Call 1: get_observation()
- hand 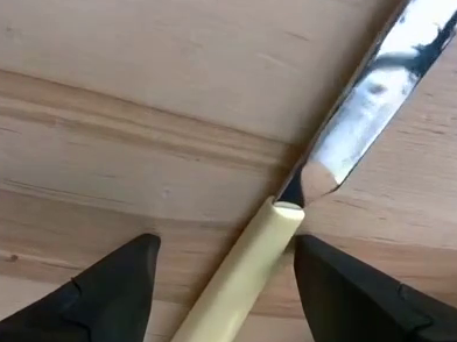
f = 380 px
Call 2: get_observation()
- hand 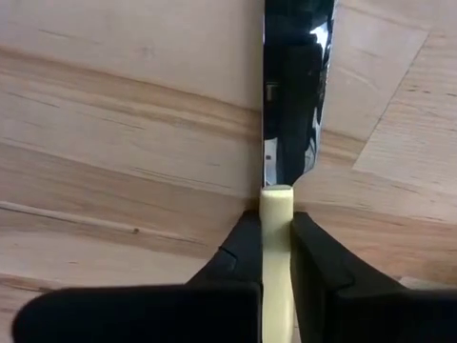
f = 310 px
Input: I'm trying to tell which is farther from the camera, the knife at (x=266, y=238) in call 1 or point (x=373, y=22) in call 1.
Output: knife at (x=266, y=238) in call 1
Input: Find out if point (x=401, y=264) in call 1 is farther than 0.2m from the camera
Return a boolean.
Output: False
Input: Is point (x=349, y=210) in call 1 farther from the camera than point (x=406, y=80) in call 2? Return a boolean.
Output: True
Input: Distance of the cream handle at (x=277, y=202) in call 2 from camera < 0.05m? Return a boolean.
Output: False
